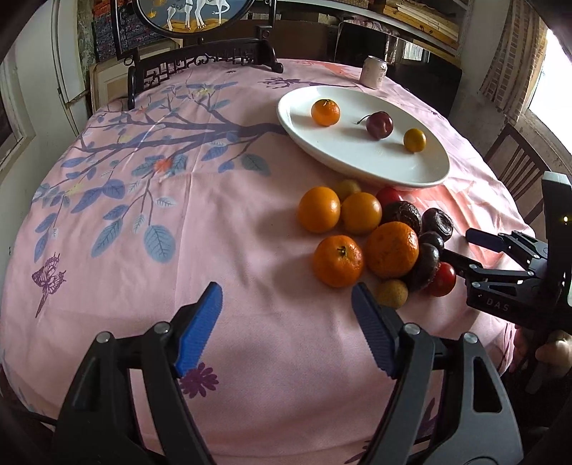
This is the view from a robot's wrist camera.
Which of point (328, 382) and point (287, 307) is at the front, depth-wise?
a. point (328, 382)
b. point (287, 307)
a. point (328, 382)
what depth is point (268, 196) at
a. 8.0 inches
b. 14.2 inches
a. 8.0 inches
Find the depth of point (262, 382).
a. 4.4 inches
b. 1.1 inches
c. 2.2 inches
a. 4.4 inches
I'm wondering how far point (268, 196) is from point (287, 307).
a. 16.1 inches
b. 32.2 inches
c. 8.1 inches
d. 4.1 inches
d. 4.1 inches
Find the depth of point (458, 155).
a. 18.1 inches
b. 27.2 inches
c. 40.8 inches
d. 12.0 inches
d. 12.0 inches
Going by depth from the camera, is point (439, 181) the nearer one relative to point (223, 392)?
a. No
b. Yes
a. No
